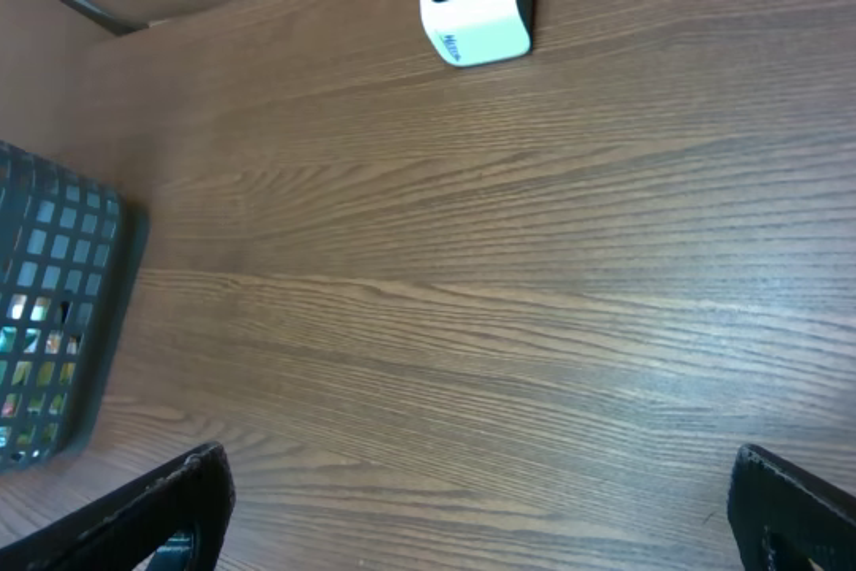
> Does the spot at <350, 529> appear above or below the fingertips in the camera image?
Below.
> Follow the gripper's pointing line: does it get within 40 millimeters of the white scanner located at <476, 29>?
No.
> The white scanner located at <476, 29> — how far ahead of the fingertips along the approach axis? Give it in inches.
Roughly 16.5 inches.
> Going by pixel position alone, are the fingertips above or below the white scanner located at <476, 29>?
Below.
